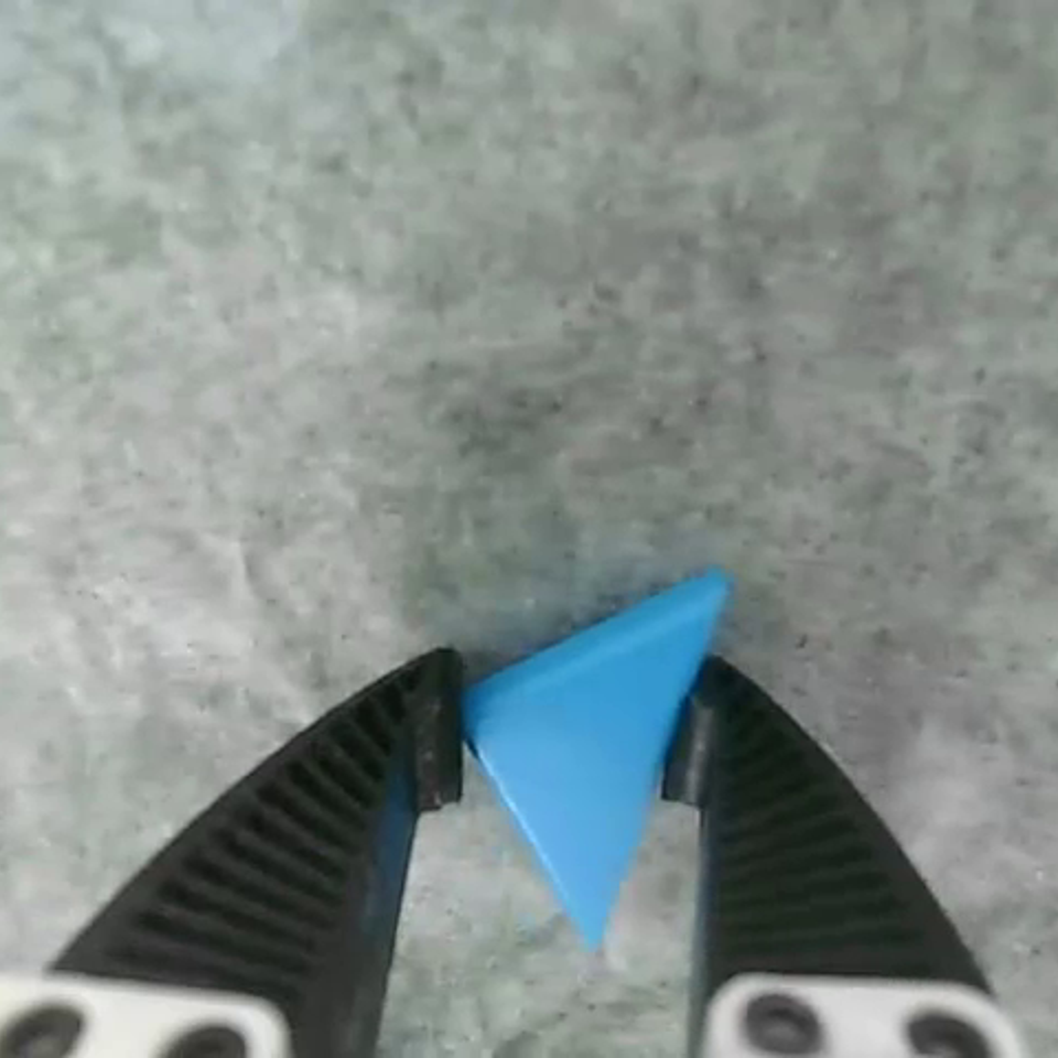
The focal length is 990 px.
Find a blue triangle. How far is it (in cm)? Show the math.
Location: (600, 704)
Edge pixels: (467, 691), (664, 762)
Size in pixels = sqrt((664 - 467)^2 + (762 - 691)^2) = 209 px
Real size ≈ 2.5 cm
Depth = focal length * real size / size in pixels = 990 * 2.5 / 209 = 11.8 cm
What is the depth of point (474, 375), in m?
0.10
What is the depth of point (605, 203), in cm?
9.7
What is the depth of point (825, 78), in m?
0.09
